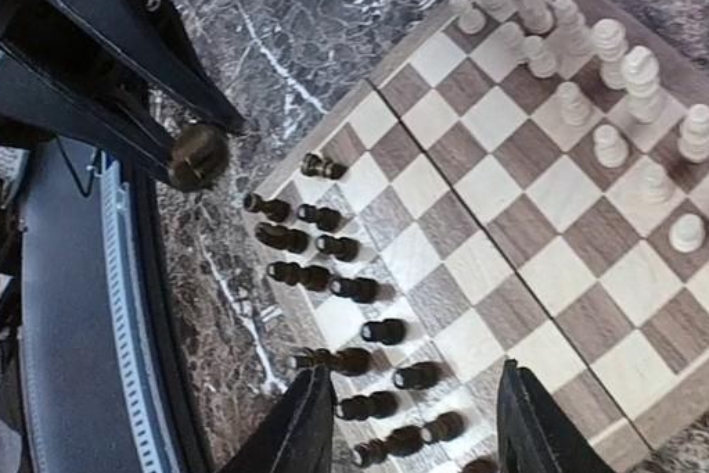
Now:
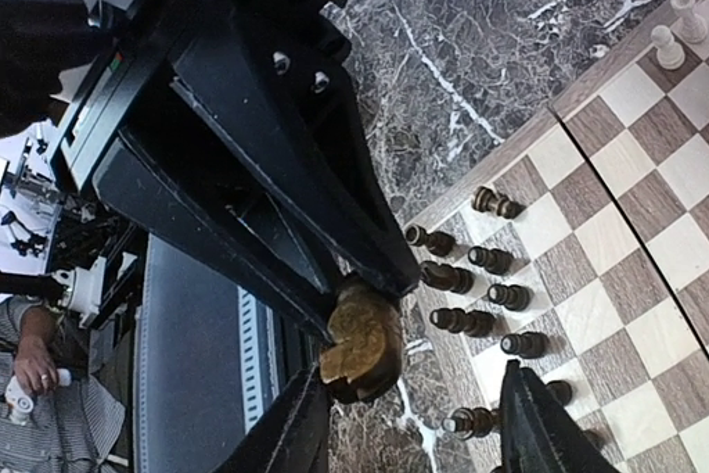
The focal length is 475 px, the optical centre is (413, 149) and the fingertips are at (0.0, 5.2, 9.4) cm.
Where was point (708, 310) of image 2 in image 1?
[516, 237]
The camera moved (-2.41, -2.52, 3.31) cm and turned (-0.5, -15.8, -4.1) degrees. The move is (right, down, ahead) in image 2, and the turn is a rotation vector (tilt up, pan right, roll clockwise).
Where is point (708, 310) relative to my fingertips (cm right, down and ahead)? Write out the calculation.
Match in image 1: (516, 237)
Lens distortion: too large to triangulate
Estimated depth ≈ 18.3 cm
Right of the camera ≈ 13.7 cm
Down from the camera ≈ 7.4 cm
Offset = (right, down, depth) - fingertips = (13.7, 7.4, 18.3) - (0.0, 5.2, 9.4) = (13.7, 2.2, 8.9) cm
Between the fingers? no
